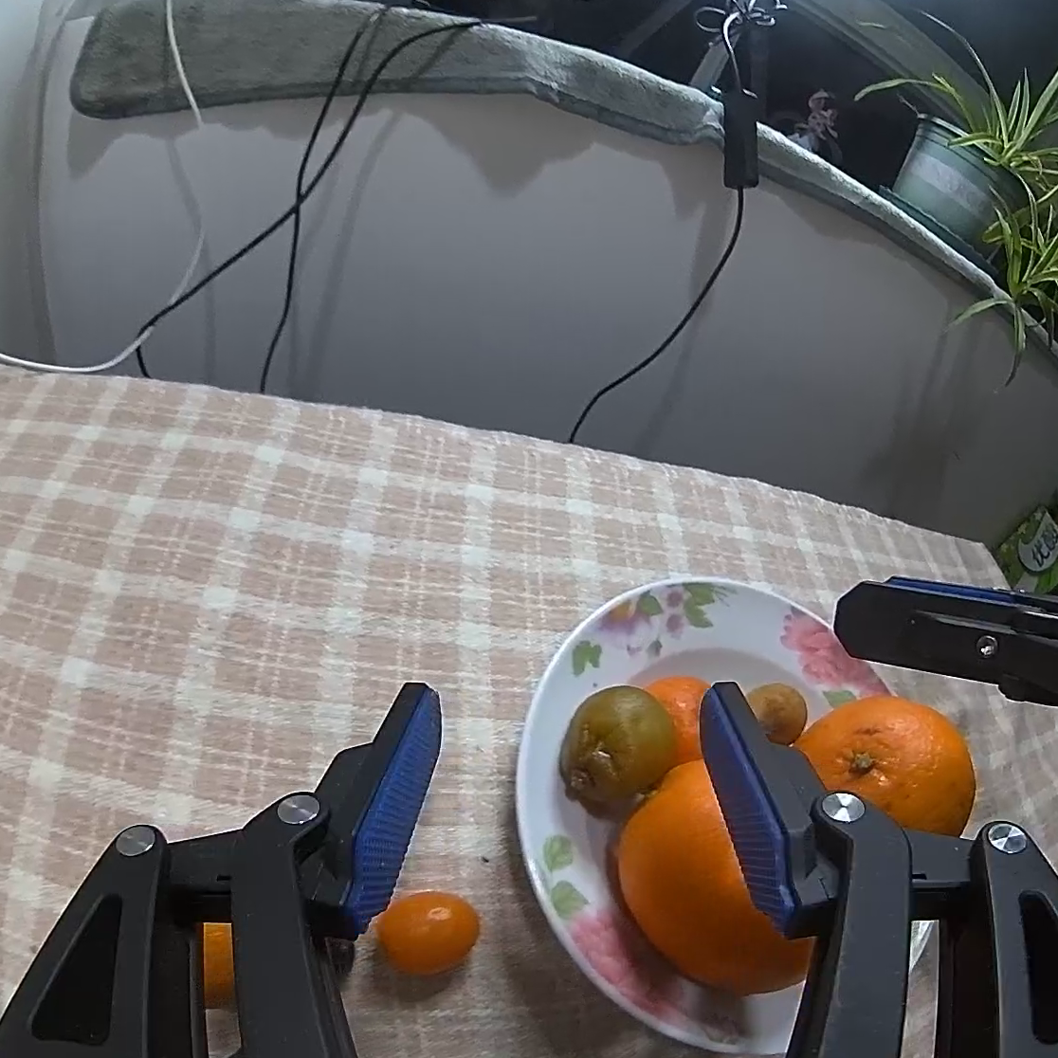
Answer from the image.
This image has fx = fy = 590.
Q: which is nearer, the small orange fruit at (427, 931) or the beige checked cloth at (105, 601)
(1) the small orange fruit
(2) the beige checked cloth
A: 1
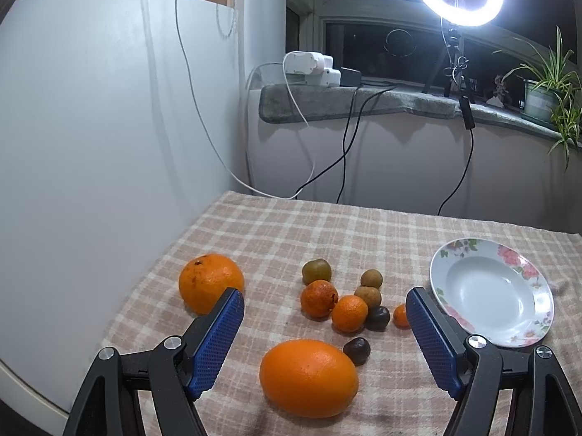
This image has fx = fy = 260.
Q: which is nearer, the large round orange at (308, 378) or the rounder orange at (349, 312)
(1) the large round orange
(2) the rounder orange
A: 1
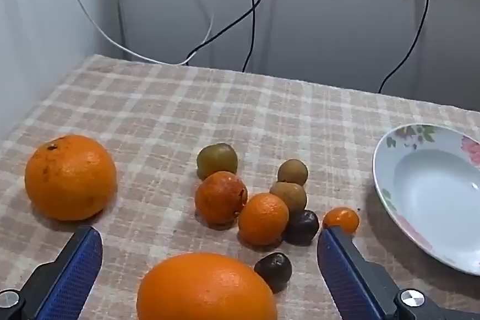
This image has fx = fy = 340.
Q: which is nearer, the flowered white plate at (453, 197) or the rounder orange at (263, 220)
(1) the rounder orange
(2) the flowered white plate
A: 1
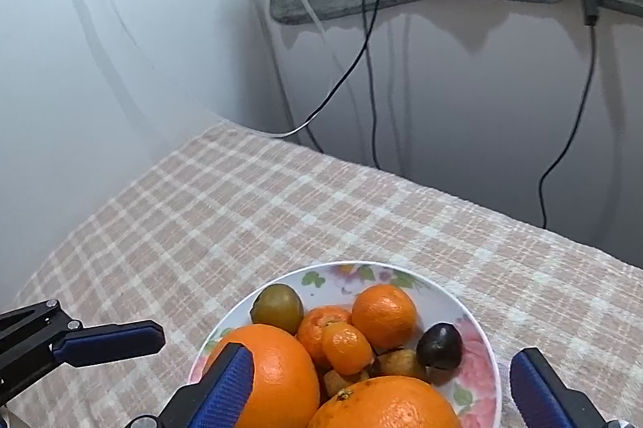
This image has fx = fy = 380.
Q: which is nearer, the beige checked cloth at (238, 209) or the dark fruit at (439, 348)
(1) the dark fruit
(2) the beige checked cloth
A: 1
